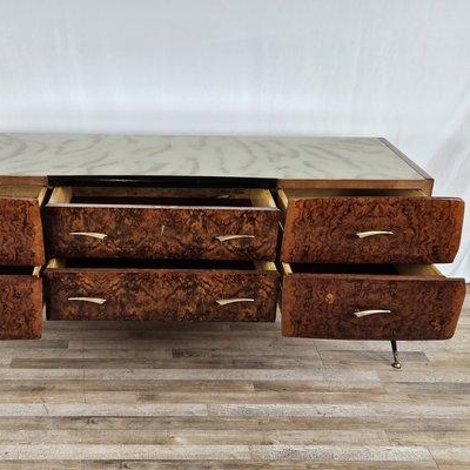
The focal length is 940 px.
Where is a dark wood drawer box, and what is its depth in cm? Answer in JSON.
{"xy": [162, 222], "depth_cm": 298.7}
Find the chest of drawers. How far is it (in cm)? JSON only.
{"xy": [155, 236], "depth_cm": 301.1}
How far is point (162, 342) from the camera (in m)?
3.524
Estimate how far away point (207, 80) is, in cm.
358.3
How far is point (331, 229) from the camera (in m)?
2.997
